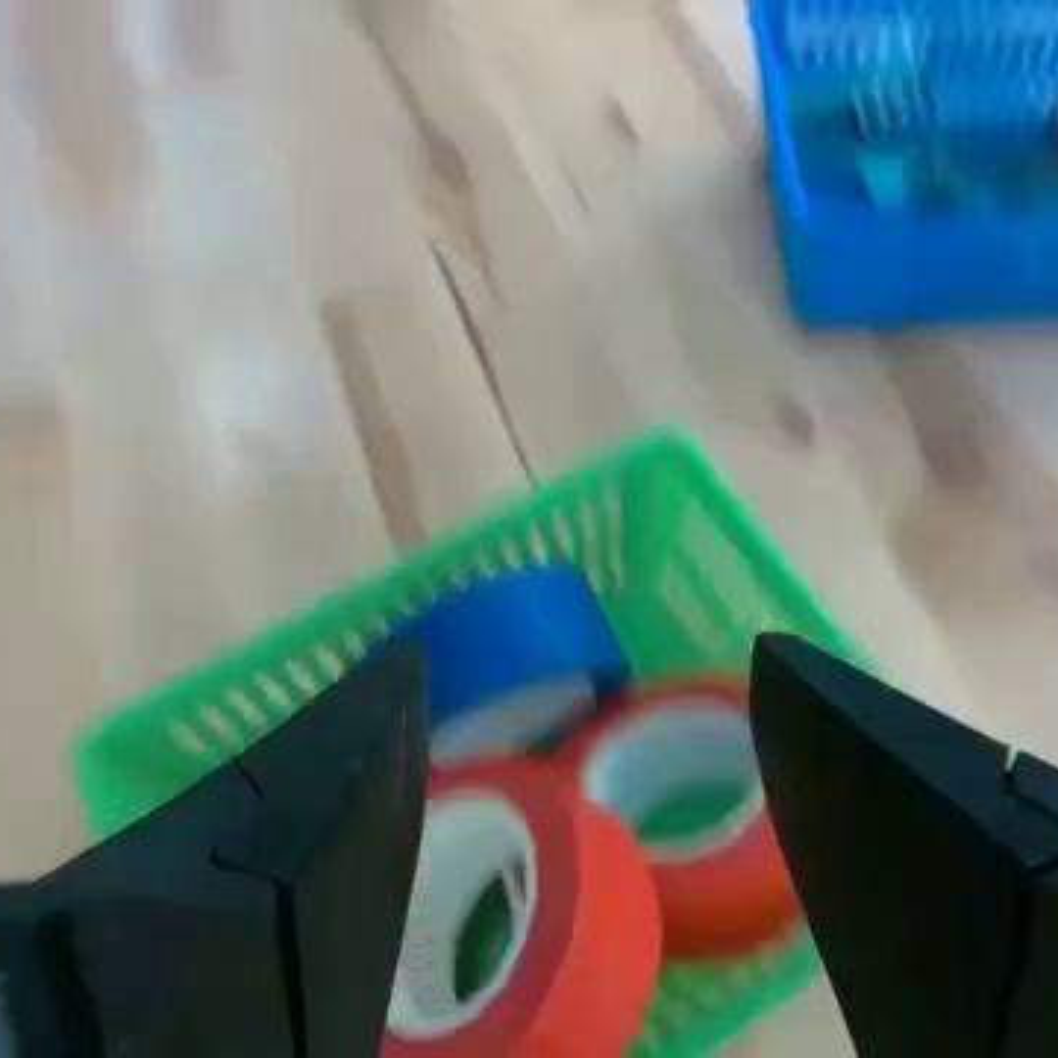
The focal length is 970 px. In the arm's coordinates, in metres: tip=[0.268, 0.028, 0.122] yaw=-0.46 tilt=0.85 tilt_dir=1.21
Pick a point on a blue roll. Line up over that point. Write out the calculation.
Blue roll: at (512, 642)
Where the gripper would land: (623, 824)
Offset right in the picture: about -0.022 m
Offset up in the picture: about 0.037 m
Picture right, in the arm's axes = (cos(yaw), sin(yaw)) = (cos(-0.46), sin(-0.46)) = (0.896, -0.444)
Picture up, in the arm's axes = (-sin(yaw), cos(yaw)) = (0.444, 0.896)
Move = offset right * picture right + offset up * picture up = -0.022 * (0.896, -0.444) + 0.037 * (0.444, 0.896) = (-0.003, 0.043) m
New position = tip + move = (0.268, 0.028) + (-0.003, 0.043) = (0.265, 0.071) m
Length of the move = sqrt((-0.003)^2 + 0.043^2) = 0.043 m
Lined up already (within 0.02 m)? 0.043 >= 0.02, so no
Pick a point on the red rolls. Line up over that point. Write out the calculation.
Red rolls: at (498, 883)
Where the gripper would land: (623, 824)
Offset right in the picture: about -0.026 m
Offset up in the picture: about -0.008 m
Picture right, in the arm's axes = (cos(yaw), sin(yaw)) = (cos(-0.46), sin(-0.46)) = (0.896, -0.444)
Picture up, in the arm's axes = (-sin(yaw), cos(yaw)) = (0.444, 0.896)
Move = offset right * picture right + offset up * picture up = -0.026 * (0.896, -0.444) + (-0.008) * (0.444, 0.896) = (-0.027, 0.004) m
New position = tip + move = (0.268, 0.028) + (-0.027, 0.004) = (0.241, 0.032) m
Length of the move = sqrt((-0.027)^2 + 0.004^2) = 0.027 m
Lined up already (within 0.02 m)? 0.027 >= 0.02, so no
